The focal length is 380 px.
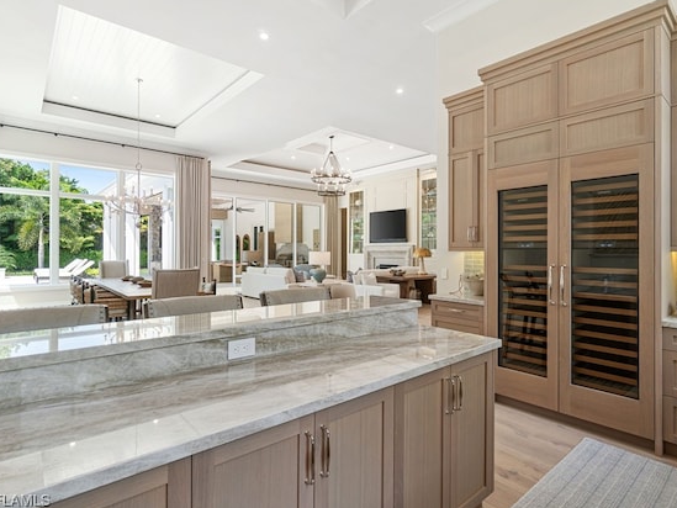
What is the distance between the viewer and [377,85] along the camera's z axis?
15.9 ft

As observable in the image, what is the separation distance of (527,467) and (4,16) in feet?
18.5

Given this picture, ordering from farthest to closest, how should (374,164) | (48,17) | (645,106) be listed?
(374,164)
(48,17)
(645,106)

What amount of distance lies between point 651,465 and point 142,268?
8.77 m

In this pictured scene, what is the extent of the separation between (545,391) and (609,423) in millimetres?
416

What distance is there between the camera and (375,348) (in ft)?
5.83

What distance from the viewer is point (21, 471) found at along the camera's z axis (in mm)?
825

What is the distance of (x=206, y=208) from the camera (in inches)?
341

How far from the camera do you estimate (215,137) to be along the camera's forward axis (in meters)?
7.33

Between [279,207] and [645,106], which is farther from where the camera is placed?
[279,207]

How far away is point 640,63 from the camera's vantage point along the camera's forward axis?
2.23 metres

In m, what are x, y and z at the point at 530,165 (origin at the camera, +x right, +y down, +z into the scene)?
(1.45, -0.66, 2.75)

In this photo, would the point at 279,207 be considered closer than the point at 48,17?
No

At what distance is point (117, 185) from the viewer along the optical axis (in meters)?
7.85

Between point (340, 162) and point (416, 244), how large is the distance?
3009 millimetres

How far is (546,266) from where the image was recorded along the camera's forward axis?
2.70 m

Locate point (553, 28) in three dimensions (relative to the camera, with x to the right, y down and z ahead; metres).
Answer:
(1.77, -1.86, 3.01)

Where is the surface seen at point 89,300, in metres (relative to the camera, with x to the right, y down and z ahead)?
(-3.38, 0.63, 5.37)

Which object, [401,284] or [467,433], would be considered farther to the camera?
[401,284]

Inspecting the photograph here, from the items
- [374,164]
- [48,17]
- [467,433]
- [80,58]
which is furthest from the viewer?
[374,164]

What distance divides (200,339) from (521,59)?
9.57 feet

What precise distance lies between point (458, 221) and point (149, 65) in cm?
437

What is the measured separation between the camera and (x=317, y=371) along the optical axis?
1.45 meters
